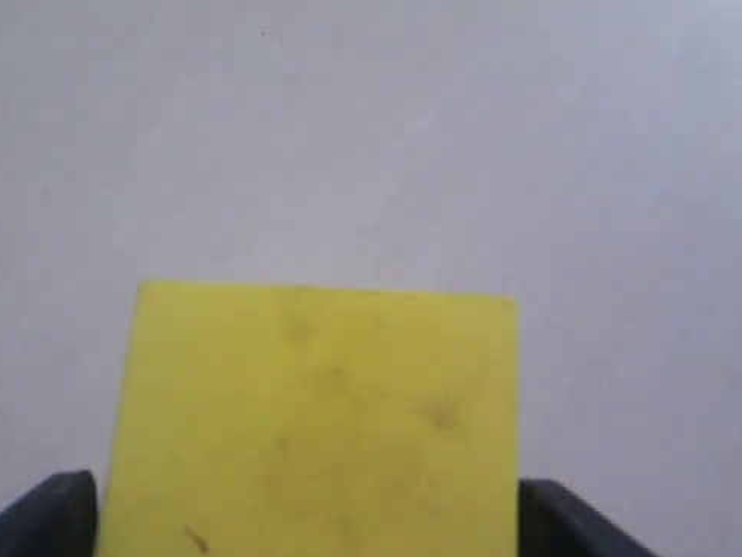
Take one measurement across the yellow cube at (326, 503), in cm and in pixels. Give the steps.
True size ≈ 5.5 cm
Edge pixels: (107, 493), (516, 513)
Apparent size = √((516 - 107)² + (513 - 493)²) = 409 px
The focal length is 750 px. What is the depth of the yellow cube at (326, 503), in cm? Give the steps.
Distance = focal length · true size / apparent size = 750 · 5.5 / 409 = 10.1 cm
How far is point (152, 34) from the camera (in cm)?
29.6
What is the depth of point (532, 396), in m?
0.25
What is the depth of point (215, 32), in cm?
29.4
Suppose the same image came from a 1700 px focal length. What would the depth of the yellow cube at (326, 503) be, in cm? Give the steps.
Distance = focal length · true size / apparent size = 1700 · 5.5 / 409 = 22.9 cm
